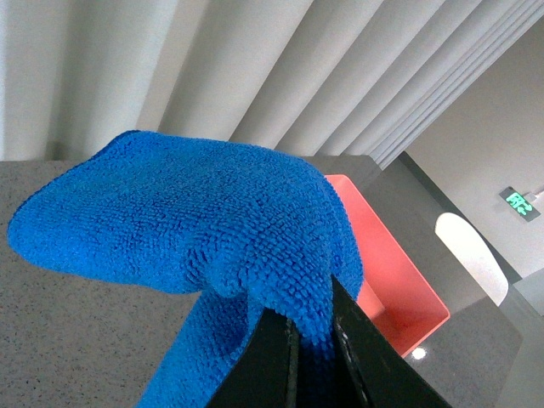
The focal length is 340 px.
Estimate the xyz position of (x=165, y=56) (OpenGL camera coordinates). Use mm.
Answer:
(-136, 195, -431)

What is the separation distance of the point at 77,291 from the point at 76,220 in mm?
334

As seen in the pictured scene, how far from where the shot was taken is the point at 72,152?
0.554 meters

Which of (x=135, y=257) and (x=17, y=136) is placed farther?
(x=17, y=136)

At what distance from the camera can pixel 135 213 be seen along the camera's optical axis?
0.112 m

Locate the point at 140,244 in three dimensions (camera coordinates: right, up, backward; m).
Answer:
(-0.040, -0.011, -0.104)

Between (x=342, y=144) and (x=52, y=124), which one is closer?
(x=52, y=124)

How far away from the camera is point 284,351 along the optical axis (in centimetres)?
6.6

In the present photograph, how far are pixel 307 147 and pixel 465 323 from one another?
0.614 meters

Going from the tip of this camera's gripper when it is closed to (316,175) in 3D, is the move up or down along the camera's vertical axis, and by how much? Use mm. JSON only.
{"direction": "up", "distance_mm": 35}

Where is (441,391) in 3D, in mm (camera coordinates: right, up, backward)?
(311, -333, -616)

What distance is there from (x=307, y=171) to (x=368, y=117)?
3.269 feet

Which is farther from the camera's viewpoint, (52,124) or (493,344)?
(493,344)

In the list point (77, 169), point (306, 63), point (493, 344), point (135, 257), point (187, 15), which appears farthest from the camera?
point (493, 344)

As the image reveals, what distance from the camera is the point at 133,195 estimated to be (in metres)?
0.122

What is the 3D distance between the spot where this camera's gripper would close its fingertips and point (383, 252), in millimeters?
589

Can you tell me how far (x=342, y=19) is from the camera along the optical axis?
1.945ft

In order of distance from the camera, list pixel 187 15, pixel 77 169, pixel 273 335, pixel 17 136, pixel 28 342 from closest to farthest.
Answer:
1. pixel 273 335
2. pixel 77 169
3. pixel 28 342
4. pixel 187 15
5. pixel 17 136

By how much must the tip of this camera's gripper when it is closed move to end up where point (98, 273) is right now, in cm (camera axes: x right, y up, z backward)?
(-6.7, 0.0, -1.1)

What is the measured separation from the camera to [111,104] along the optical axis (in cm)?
48.6

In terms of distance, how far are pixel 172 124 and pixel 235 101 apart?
0.119 meters

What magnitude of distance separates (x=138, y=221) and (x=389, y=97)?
3.382ft

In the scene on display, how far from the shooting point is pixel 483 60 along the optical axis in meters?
1.206

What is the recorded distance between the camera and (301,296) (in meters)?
0.073

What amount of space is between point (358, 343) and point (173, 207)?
0.225 feet

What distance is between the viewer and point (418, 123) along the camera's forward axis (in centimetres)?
133.8

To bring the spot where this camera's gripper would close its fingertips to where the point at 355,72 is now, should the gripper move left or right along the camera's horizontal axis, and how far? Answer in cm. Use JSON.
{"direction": "right", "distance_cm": 18.9}
